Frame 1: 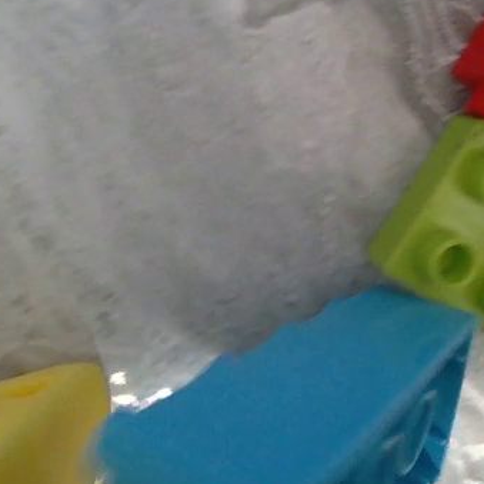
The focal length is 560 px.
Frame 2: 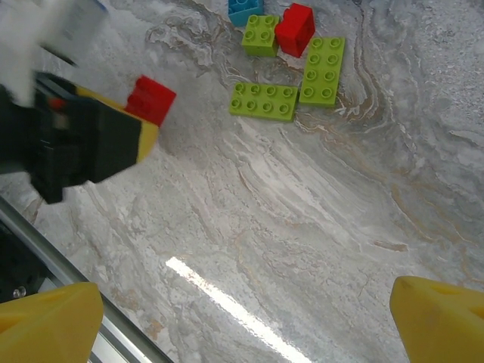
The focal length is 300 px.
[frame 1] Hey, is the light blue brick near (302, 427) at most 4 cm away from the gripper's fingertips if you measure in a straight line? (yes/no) Yes
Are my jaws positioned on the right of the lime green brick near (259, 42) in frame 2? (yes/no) No
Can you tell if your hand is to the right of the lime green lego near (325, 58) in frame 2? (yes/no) No
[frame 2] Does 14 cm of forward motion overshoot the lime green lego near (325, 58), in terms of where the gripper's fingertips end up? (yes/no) No
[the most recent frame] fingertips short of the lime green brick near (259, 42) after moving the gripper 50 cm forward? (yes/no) No
